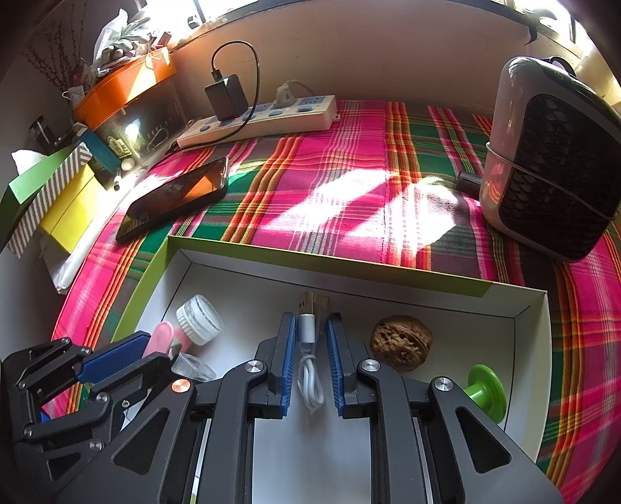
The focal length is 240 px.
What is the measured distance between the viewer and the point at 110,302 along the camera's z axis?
0.591 ft

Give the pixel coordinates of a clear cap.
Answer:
(194,366)

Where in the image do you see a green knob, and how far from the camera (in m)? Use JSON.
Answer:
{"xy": [485, 392], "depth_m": 0.070}

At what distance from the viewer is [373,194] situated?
183mm

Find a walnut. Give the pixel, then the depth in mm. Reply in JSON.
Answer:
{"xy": [401, 343], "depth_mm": 94}

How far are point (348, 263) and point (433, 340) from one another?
0.211 feet

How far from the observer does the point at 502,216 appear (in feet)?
0.392

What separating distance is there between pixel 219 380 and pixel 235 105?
344mm

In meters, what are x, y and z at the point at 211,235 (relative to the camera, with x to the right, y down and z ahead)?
(-0.083, -0.021, 0.192)

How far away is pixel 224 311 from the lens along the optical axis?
0.148m

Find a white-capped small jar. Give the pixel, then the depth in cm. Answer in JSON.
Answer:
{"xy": [199, 319], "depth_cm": 12.1}

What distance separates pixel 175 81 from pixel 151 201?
36.1 centimetres

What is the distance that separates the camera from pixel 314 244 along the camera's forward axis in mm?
166

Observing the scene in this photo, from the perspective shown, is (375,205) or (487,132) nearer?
(375,205)

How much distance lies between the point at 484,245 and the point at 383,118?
0.718ft

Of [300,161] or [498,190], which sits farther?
[300,161]

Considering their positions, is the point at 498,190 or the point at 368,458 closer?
the point at 368,458

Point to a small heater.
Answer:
(551, 155)

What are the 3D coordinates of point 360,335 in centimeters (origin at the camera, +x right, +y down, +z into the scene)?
(2.8, 4.1, 12.3)

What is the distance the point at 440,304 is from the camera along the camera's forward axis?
0.114m

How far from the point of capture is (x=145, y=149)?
0.375m

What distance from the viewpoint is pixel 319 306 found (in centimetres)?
12.9

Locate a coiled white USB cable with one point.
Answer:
(309, 361)
